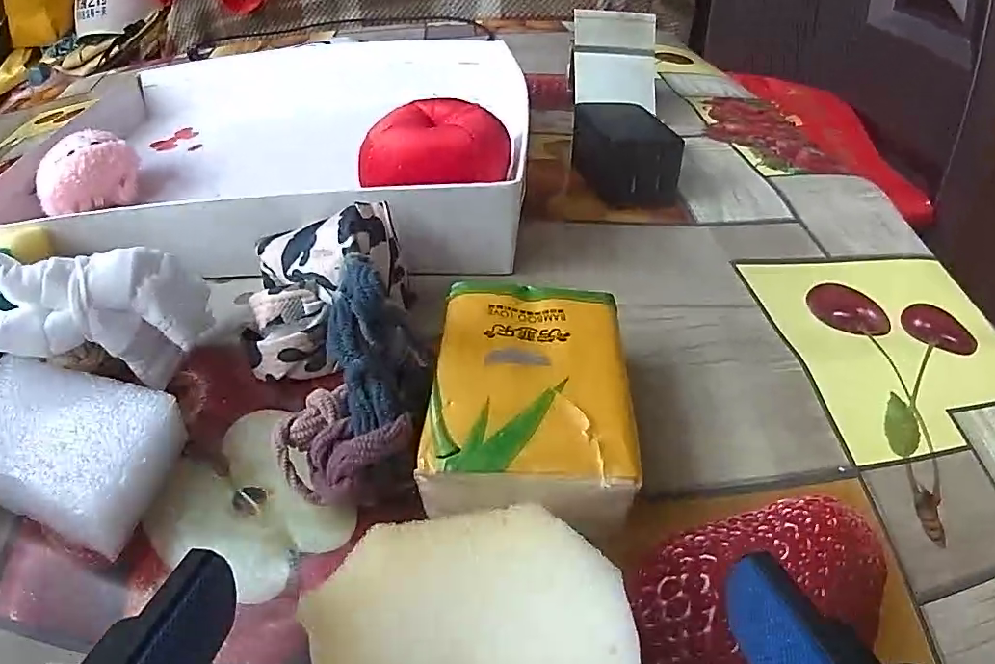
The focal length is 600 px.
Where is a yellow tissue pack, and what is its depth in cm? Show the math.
Position in the image: (533, 418)
Opposite edges: (431, 393), (633, 420)
Size in pixels = sqrt((633 - 431)**2 + (420 - 393)**2) = 204 px
Real size ~ 4.9 cm
Distance = focal length * real size / size in pixels = 600 * 4.9 / 204 = 14.4 cm
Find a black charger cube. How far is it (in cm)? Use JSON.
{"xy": [629, 157], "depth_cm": 25.9}
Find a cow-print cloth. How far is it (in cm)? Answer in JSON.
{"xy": [302, 261], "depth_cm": 17.7}
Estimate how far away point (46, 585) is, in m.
0.13
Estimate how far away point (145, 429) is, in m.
0.15
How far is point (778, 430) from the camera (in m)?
0.17
